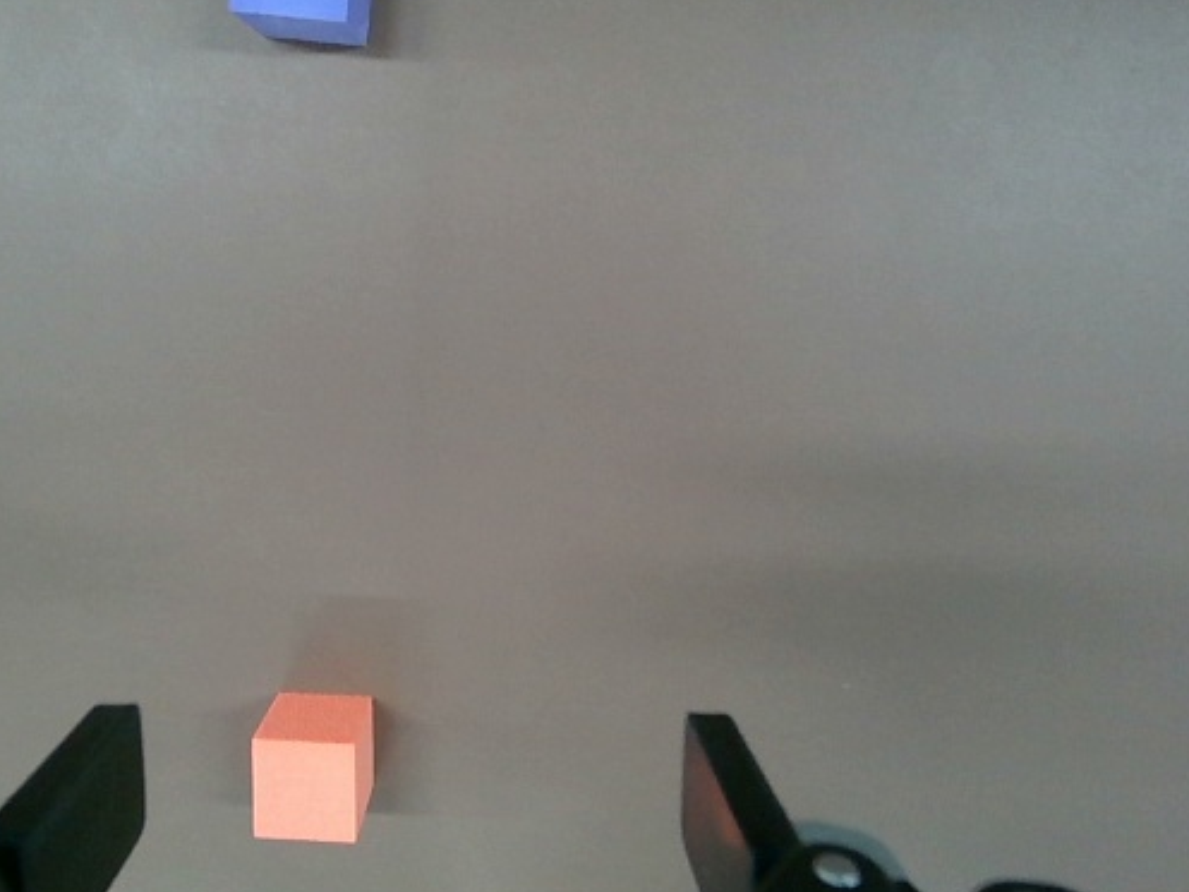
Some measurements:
is the orange block over 1 in wide
Yes or no? yes
How far is the orange block from where the picture was taken? In inches, please. Leave out the unit. 20.9
